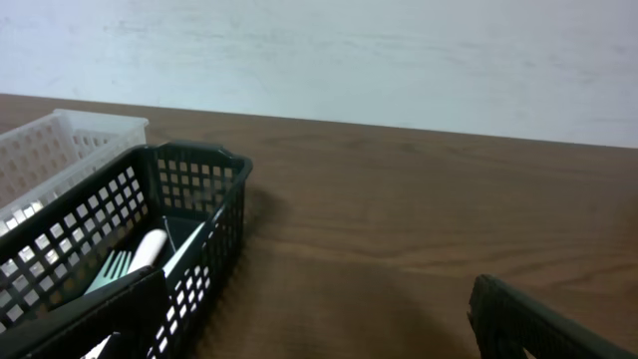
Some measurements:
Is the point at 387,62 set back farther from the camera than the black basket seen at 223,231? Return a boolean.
True

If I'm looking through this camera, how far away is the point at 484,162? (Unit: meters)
0.506m.

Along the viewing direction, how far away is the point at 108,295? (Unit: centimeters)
7.5cm.

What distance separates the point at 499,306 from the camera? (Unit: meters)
0.080m.

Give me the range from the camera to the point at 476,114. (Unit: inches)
22.5in.

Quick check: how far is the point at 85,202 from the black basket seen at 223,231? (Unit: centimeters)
11.9cm.

